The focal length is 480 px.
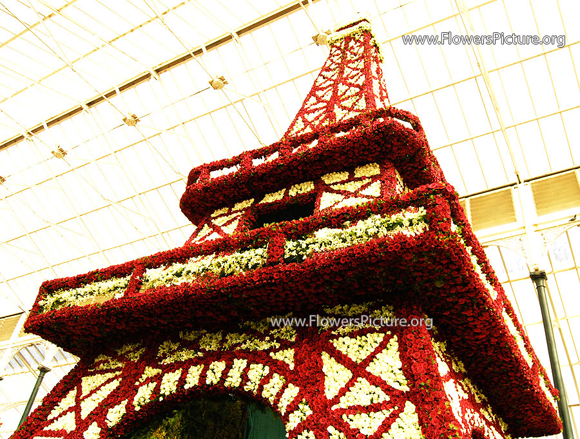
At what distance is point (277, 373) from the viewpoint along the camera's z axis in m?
9.14

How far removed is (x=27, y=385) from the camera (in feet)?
141

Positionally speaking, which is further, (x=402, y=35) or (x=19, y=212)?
(x=19, y=212)

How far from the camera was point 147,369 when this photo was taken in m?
10.5

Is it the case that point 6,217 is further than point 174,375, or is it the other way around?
point 6,217

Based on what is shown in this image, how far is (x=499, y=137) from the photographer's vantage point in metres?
28.0

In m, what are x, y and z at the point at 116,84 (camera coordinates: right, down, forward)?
(-10.34, -8.02, 28.47)

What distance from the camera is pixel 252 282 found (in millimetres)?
9266

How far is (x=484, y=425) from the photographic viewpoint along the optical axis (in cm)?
995

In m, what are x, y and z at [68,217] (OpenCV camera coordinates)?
(-16.87, -0.15, 36.44)

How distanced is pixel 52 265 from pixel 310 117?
2951 centimetres

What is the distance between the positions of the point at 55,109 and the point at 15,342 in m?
15.9

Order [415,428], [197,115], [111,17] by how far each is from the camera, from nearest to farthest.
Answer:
[415,428], [111,17], [197,115]

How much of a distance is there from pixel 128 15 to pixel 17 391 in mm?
35953

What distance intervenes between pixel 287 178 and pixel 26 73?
71.1 ft

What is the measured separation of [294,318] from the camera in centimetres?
976

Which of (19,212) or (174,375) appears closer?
(174,375)

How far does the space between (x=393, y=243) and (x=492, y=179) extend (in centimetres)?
2341

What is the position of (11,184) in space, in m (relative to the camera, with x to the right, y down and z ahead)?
(-18.78, -2.35, 32.28)

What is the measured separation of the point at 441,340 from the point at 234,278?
438 centimetres

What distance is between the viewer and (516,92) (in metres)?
26.9

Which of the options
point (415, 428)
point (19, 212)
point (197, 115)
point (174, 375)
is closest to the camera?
point (415, 428)

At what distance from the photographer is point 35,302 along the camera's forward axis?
1150 cm
